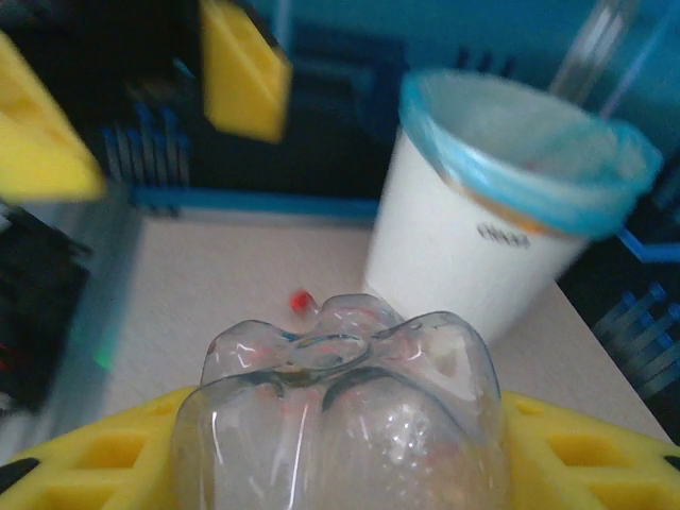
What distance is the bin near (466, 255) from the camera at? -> I'd estimate 0.427 m.
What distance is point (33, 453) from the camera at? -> I'd estimate 0.065 m.
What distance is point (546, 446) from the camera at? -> I'd estimate 0.066 m.
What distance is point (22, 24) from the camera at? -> I'd estimate 0.169 m.
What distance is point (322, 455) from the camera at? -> I'd estimate 0.060 m.
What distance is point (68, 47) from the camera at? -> I'd estimate 0.182 m.
